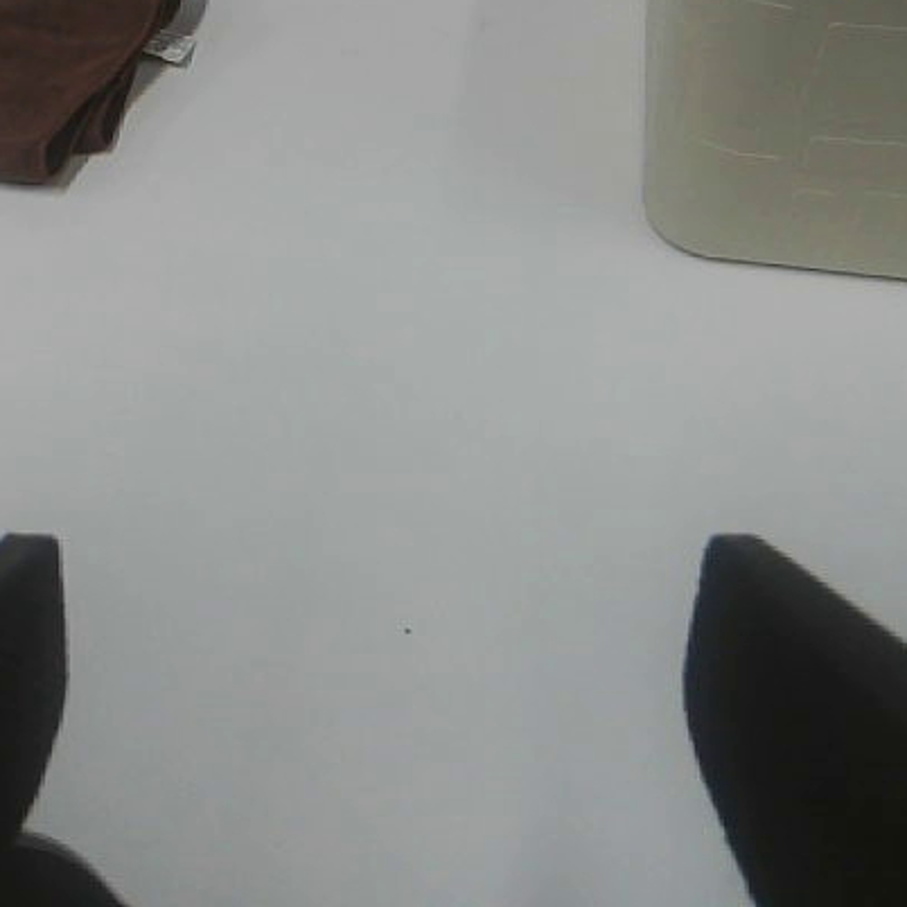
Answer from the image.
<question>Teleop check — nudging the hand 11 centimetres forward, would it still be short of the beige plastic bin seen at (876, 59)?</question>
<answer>Yes</answer>
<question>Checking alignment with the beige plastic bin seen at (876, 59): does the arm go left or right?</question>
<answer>right</answer>
